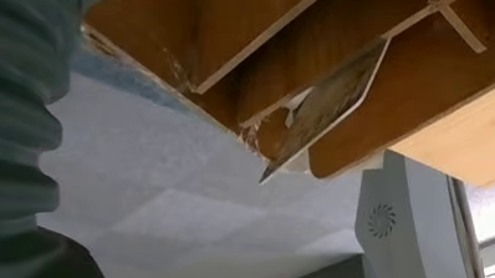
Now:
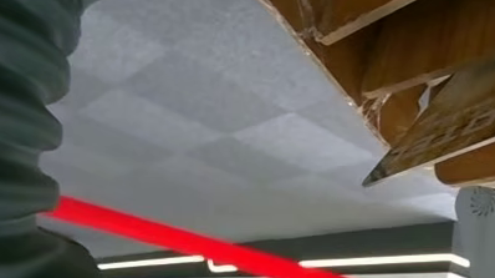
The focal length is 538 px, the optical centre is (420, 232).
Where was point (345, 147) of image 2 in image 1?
[234, 210]
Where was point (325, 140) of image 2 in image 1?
[212, 207]
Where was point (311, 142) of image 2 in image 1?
[199, 213]
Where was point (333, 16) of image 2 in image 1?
[201, 71]
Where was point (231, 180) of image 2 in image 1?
[123, 273]
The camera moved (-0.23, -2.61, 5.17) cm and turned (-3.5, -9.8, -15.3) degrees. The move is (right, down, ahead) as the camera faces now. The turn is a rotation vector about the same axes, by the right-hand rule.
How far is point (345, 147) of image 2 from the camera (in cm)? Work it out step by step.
Same point in image 1: (234, 210)
Lens distortion: small
Without the rotation = (234, 210) rotated by (3.5, 9.8, 15.3) degrees = (346, 144)
Shift in y = 144 - 147 = -3 px, too small to triangulate
Depth: about 236.0 cm
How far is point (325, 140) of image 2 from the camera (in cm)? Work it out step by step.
Same point in image 1: (212, 207)
Lens distortion: small
Without the rotation = (212, 207) rotated by (3.5, 9.8, 15.3) degrees = (327, 136)
Shift in y = 136 - 140 = -4 px, too small to triangulate
Depth: about 230.8 cm
